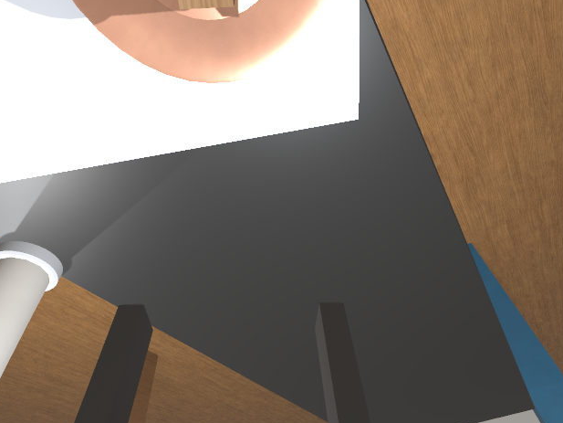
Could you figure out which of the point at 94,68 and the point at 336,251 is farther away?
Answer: The point at 336,251.
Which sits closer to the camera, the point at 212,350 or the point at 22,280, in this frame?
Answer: Closer: the point at 22,280
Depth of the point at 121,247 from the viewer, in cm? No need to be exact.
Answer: About 46 cm from the camera.
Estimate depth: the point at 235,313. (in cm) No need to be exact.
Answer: Approximately 59 cm.
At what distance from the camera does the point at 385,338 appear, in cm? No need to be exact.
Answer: Approximately 69 cm.
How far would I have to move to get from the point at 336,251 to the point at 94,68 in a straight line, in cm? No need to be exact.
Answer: Straight line: 37 cm.
